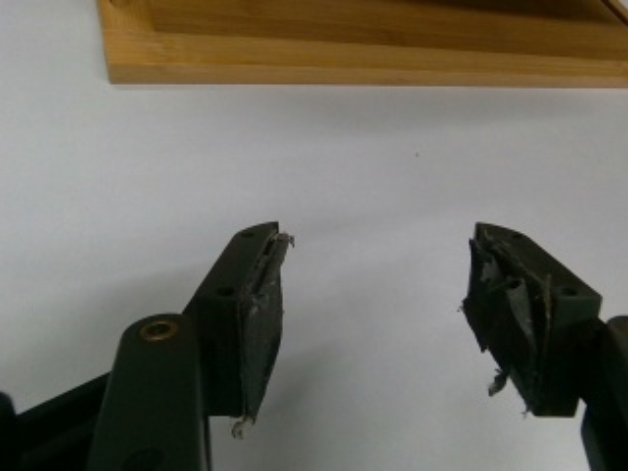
| the spot at column 179, row 260 z distance from camera (inches) | 5.7 |
| lens-to-spot at column 263, row 450 distance (inches) | 4.8 |
| the spot at column 570, row 152 vs the spot at column 220, row 175 nearer camera | spot at column 220, row 175 |
| straight-line distance the spot at column 179, row 260 to the spot at column 481, row 356 (inches) | 4.6 |
| depth of the spot at column 112, row 167 (inches) | 6.2 |
| the spot at column 481, row 356 depth (inches) | 6.3 |
